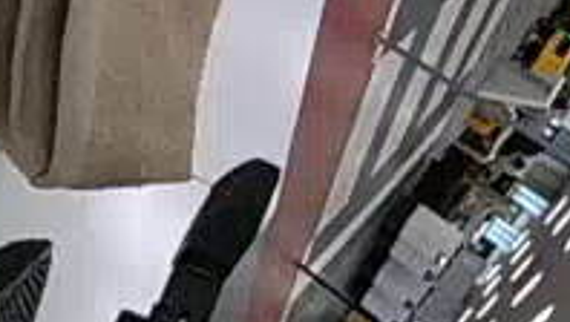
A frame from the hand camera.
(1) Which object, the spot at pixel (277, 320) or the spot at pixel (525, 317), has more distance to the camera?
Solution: spot at pixel (525, 317)
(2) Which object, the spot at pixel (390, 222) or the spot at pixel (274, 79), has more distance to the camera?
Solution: spot at pixel (390, 222)
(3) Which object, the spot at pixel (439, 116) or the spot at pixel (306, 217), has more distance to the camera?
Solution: spot at pixel (439, 116)
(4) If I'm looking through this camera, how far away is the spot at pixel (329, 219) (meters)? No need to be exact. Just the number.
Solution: 5.8
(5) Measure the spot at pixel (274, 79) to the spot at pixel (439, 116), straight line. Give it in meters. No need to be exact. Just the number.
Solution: 6.8
